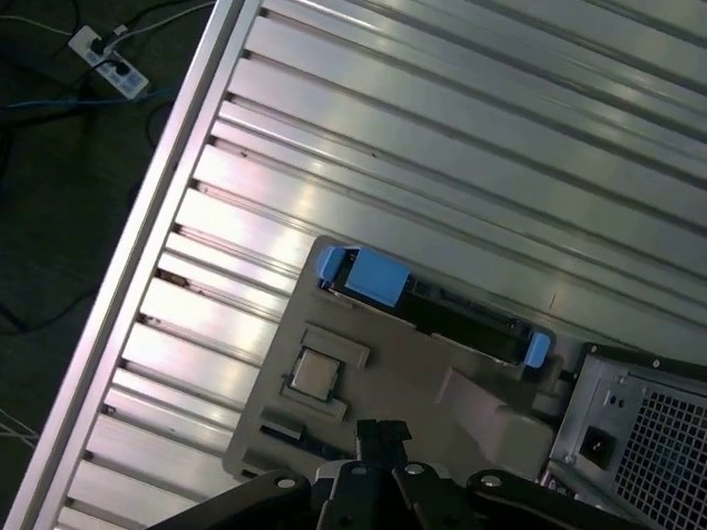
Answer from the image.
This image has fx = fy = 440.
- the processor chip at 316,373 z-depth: 13.7 inches
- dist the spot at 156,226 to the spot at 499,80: 12.5 inches
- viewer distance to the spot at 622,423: 12.4 inches
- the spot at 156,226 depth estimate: 14.5 inches
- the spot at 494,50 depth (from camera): 15.1 inches
